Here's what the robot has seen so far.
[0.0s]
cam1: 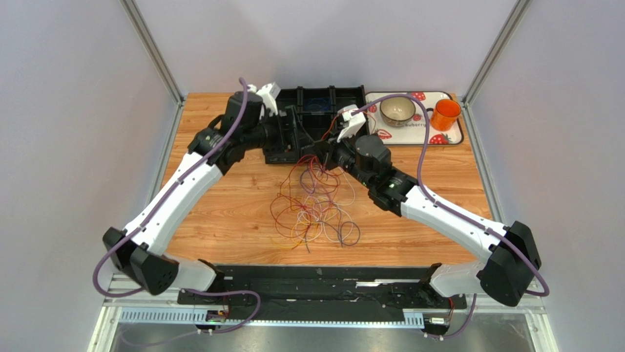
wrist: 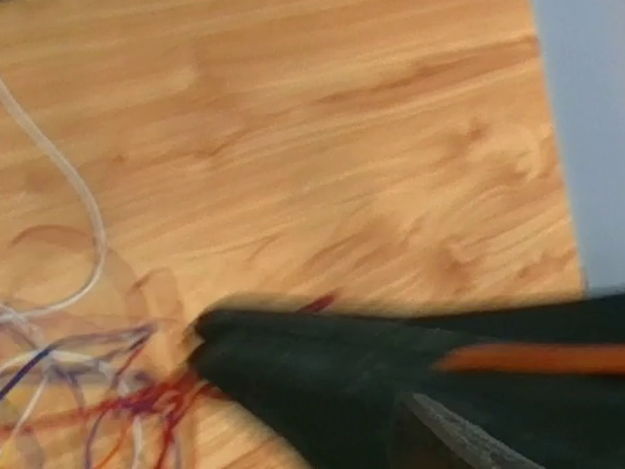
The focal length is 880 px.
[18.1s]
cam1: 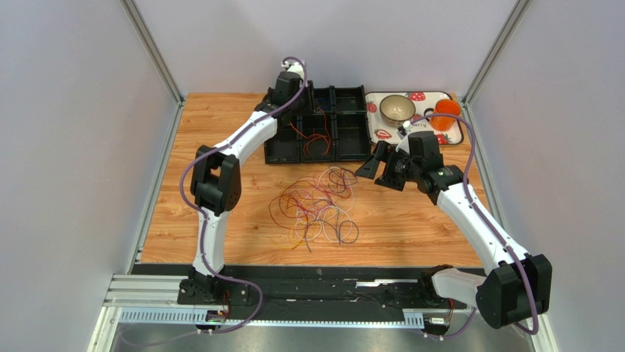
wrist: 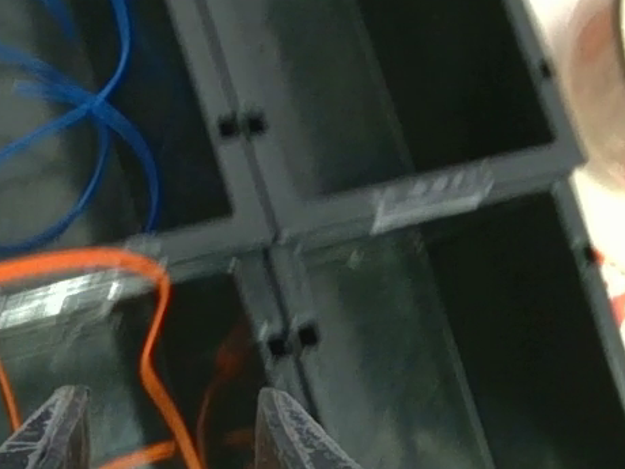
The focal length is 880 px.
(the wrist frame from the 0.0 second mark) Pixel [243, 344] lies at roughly 16.4 cm from the camera.
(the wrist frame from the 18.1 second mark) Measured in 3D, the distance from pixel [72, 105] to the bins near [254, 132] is 9.2 cm.
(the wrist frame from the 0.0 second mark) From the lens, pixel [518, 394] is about 15.9 cm away.
